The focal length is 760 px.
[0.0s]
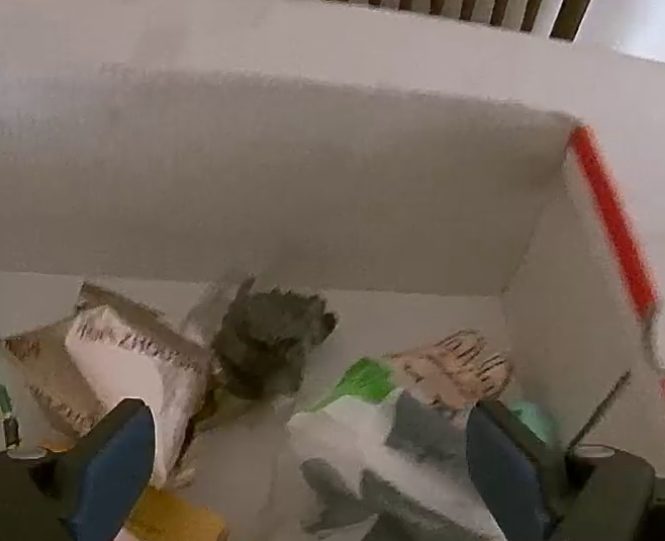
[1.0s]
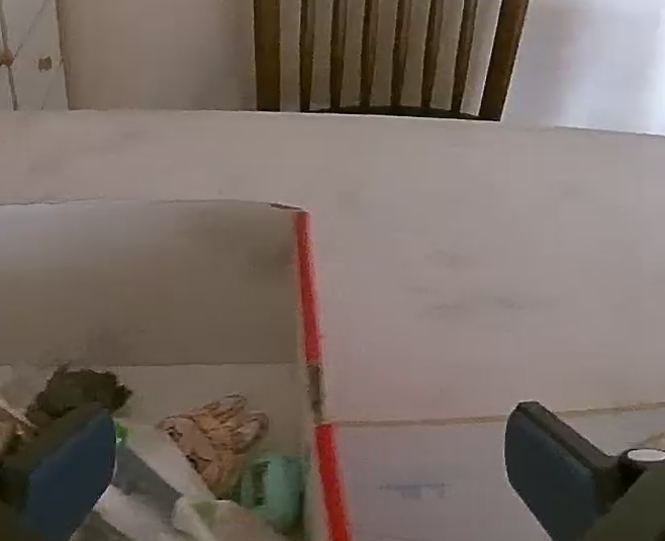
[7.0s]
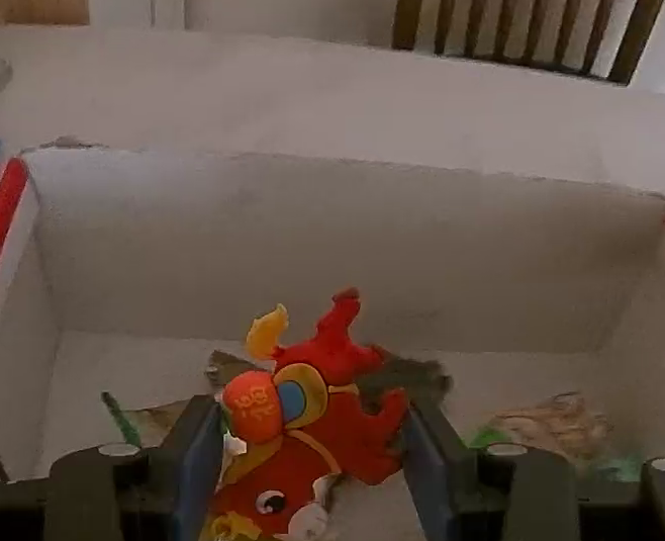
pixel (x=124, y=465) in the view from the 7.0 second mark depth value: 0.10 meters
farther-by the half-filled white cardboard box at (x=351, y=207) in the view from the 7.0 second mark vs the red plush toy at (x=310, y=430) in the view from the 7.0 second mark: 0.15 meters
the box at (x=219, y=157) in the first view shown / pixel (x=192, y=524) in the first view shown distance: 0.14 meters
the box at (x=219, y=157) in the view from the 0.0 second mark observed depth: 0.29 meters
